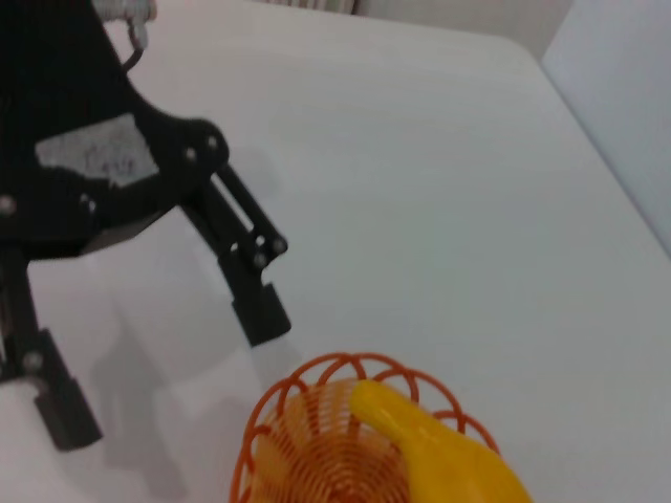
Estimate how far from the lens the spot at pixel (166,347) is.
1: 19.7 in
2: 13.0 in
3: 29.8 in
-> 2: 13.0 in
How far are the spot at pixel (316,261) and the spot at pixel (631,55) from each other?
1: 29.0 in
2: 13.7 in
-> 2: 13.7 in
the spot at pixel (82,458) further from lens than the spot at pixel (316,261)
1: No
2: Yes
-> 1: No
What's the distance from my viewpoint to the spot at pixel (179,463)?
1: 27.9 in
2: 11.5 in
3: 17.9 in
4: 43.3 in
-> 2: 11.5 in
